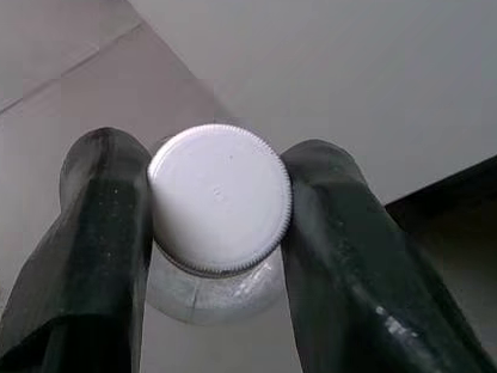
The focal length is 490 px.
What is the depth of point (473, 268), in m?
0.84
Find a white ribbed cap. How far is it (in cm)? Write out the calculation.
Pixel: (219, 181)
Edges: (212, 124), (230, 272)
Size in pixels = sqrt((230 - 212)^2 + (272 - 124)^2) = 149 px
Real size: about 2.7 cm
Depth = focal length * real size / size in pixels = 490 * 2.7 / 149 = 8.9 cm
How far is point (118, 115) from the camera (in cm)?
83.7
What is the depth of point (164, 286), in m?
0.10
